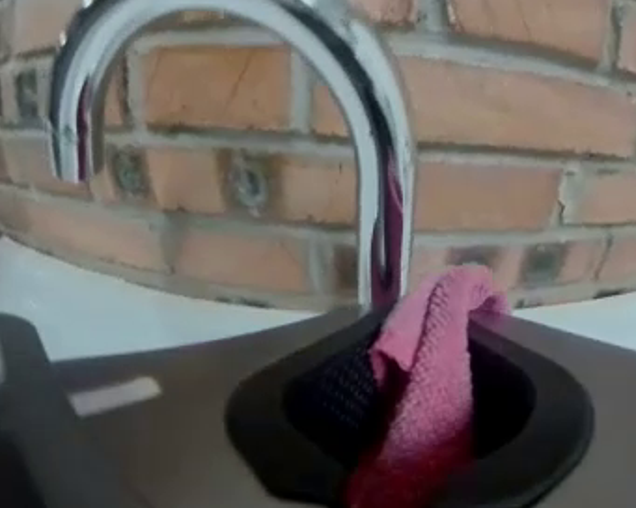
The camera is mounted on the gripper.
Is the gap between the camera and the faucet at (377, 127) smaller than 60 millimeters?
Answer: No.
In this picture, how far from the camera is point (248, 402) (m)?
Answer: 0.064 meters.
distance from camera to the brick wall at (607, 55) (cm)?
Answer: 8.0 centimeters.
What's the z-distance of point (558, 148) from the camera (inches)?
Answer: 5.0 inches.
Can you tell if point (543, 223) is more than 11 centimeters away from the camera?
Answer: Yes.
